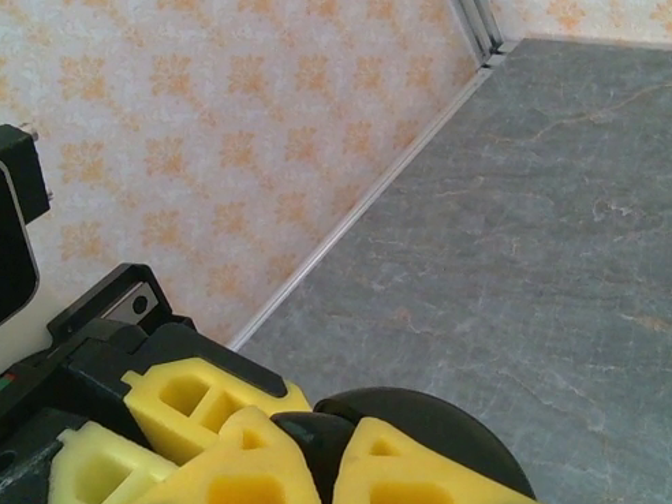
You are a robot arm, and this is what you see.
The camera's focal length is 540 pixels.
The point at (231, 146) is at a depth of 27 in.
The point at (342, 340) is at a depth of 24 in.
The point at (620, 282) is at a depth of 19 in.
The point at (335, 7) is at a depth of 27 in.
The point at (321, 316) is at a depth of 26 in.
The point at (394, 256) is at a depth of 26 in.
